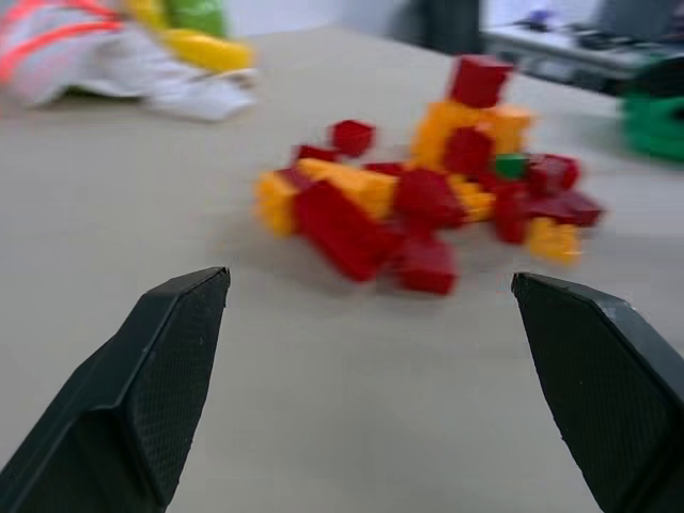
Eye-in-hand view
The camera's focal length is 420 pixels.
The 3D distance between point x=316, y=201 and point x=496, y=228 comes to 5.4 inches.
The z-distance from the camera to point x=316, y=201 is 10.0 inches.
In this image, the depth of point x=503, y=140 is roughly 13.6 inches.
From the viewpoint, point x=496, y=228 is farther than point x=324, y=260 by approximately 1.8 inches.
The range from the camera to point x=112, y=22 is 17.0 inches.
